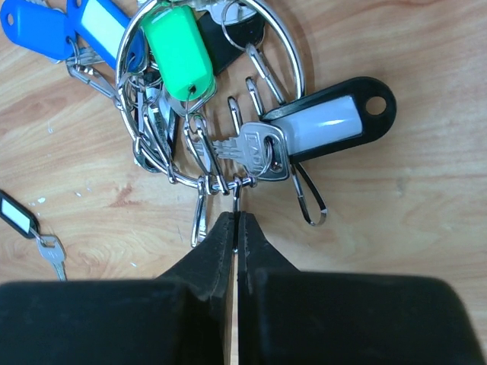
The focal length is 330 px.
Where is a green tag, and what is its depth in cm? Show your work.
Pixel: (179, 49)
Opposite edges: (158, 64), (204, 46)
Size in pixels = √((204 − 158)² + (64 − 46)²) = 49 px
Actual size ≈ 2.0 cm
Depth = focal length × actual size / size in pixels = 330 × 2.0 / 49 = 13.5 cm
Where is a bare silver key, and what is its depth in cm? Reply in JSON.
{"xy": [259, 148], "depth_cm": 12.6}
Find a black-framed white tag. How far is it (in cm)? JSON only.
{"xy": [331, 122], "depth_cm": 11.2}
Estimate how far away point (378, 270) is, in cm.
13.4
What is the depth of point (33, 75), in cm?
17.9
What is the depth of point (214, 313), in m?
0.05
